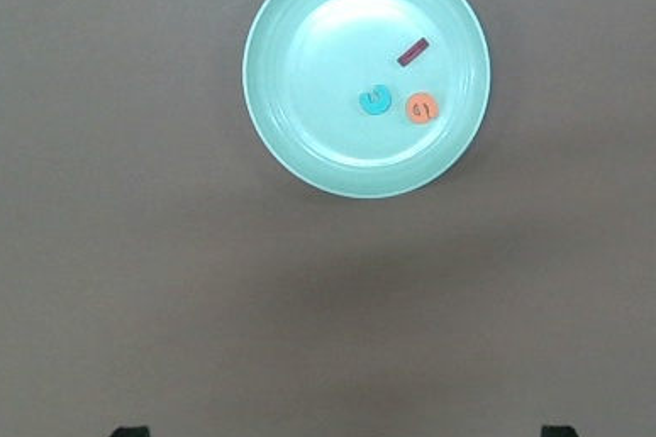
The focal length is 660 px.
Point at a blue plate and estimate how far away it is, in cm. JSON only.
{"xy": [334, 31], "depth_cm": 53.7}
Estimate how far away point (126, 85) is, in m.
0.549
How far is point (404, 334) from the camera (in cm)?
60.6
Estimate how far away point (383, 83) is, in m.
0.547
